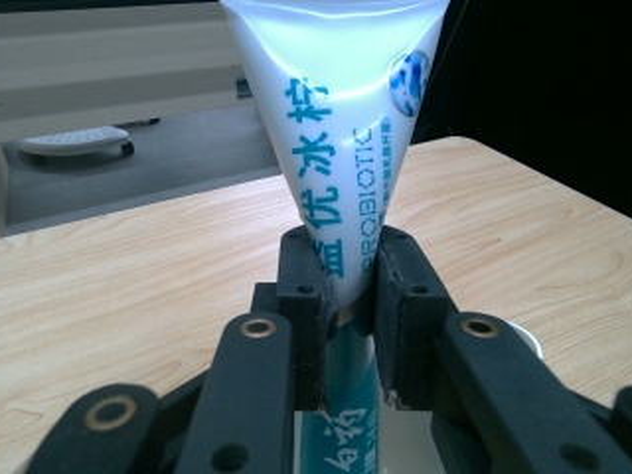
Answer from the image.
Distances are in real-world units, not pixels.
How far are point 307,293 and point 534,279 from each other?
11.7 inches
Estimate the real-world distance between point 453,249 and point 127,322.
9.9 inches
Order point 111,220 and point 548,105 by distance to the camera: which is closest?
Point 111,220
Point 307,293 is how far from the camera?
3.1 inches
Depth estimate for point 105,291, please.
11.6 inches
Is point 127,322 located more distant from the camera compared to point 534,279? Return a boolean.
False
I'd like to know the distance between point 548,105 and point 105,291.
42.6 inches
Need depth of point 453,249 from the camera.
13.9 inches
